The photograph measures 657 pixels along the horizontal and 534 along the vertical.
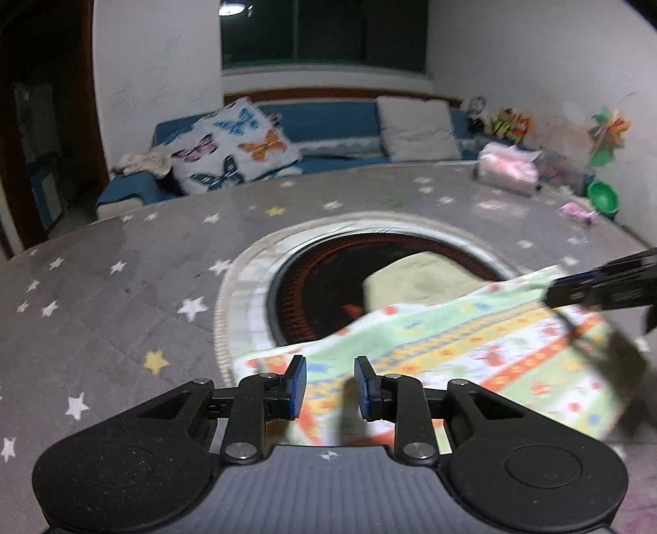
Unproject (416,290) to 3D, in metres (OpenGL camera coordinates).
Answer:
(0.076, -0.002, -0.263)

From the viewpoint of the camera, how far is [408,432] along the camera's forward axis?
0.07m

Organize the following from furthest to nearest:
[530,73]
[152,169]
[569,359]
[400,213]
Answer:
[530,73] > [152,169] > [400,213] > [569,359]

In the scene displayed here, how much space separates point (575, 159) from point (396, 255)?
215.7 centimetres

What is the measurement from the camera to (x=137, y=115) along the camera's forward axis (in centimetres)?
132.0

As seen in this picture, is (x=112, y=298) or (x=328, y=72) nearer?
(x=112, y=298)

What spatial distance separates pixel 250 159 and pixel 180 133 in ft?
1.39

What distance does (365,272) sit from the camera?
0.29 metres

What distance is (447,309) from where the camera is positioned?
0.22m

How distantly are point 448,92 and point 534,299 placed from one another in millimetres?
2970

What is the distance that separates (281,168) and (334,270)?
4.232 feet

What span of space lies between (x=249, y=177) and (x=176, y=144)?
1.412ft

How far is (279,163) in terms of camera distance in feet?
4.60

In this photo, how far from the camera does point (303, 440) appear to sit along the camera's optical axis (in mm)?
144

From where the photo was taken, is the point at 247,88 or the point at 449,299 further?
the point at 247,88

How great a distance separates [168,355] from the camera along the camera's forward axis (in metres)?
0.20

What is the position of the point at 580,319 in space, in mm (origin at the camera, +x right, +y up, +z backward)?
(231, -29, -214)

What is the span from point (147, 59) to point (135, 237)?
167.7 centimetres

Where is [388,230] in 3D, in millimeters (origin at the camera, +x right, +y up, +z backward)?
(68, 70, -357)

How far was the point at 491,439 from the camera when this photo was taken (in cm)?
6.0

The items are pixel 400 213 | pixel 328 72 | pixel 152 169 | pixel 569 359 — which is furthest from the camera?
pixel 328 72

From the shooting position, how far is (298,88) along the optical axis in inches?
72.88

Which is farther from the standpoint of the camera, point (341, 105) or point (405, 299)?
point (341, 105)
